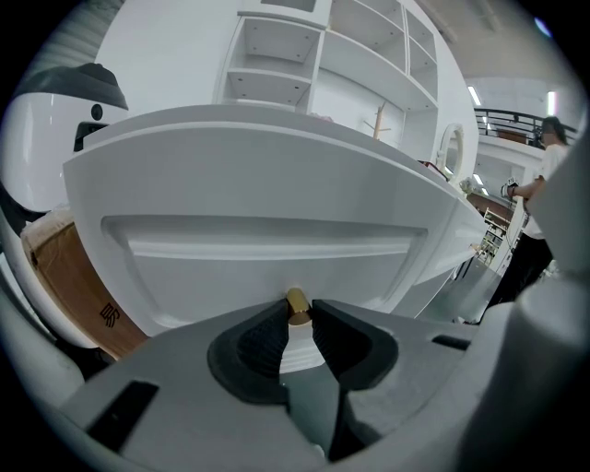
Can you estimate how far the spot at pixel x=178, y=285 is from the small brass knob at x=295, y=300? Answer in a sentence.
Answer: I'd say 4.1 inches.
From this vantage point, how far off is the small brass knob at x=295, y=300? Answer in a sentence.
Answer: It's about 4.1 inches away.
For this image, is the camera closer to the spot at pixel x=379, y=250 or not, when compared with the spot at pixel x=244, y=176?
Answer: Nope.
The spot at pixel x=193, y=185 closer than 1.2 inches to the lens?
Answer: Nope.
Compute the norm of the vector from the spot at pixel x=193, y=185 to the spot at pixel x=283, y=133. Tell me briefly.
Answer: Around 2.4 inches, point to point.
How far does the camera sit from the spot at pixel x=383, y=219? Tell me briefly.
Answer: Depth: 4.2 inches.
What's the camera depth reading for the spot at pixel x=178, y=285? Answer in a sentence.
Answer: It's 3.8 inches away.
